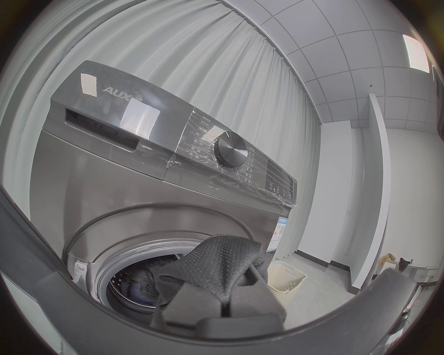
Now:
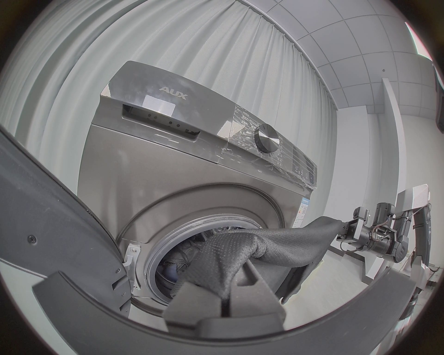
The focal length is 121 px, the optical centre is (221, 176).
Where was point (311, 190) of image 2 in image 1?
[290, 208]
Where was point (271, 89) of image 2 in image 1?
[255, 100]
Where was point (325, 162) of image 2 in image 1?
[308, 175]
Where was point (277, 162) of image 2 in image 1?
[245, 178]
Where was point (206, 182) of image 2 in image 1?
[148, 201]
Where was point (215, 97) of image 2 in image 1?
[168, 99]
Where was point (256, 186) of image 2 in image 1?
[217, 208]
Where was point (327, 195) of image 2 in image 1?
[309, 207]
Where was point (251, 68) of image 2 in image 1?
[236, 78]
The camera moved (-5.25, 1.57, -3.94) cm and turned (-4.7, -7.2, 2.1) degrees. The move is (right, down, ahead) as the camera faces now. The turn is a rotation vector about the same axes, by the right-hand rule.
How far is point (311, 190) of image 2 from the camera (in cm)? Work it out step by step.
Same point in image 1: (290, 208)
Lens distortion: too large to triangulate
Estimated depth ≈ 35.4 cm
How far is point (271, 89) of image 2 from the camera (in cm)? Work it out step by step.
Same point in image 1: (255, 100)
Lens distortion: too large to triangulate
Estimated depth ≈ 86.7 cm
